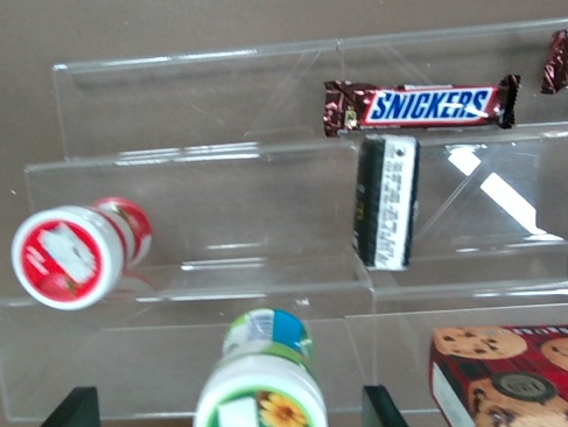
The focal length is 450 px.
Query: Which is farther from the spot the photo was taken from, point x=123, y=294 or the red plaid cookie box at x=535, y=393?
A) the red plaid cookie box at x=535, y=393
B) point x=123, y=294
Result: B
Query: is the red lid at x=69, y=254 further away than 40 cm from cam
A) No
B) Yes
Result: A
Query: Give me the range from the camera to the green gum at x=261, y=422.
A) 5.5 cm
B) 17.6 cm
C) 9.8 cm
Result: B
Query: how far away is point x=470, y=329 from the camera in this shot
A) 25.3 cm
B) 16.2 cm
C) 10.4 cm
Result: A
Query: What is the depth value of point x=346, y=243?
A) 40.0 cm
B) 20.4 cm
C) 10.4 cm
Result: A
